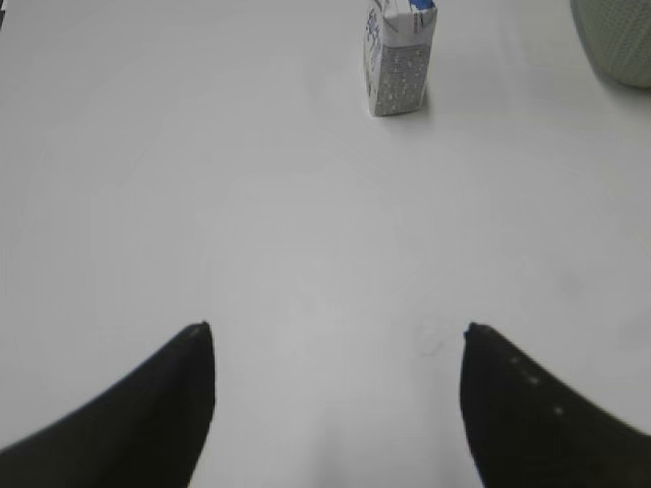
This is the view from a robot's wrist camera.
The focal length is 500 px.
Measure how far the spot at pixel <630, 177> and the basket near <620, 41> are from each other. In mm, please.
103 mm
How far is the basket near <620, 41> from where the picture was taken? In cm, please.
37.9 cm
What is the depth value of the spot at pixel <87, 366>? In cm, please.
33.4 cm
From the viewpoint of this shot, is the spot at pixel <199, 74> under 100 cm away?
Yes
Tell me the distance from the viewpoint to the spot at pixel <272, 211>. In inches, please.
14.8 in
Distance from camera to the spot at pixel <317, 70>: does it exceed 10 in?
Yes
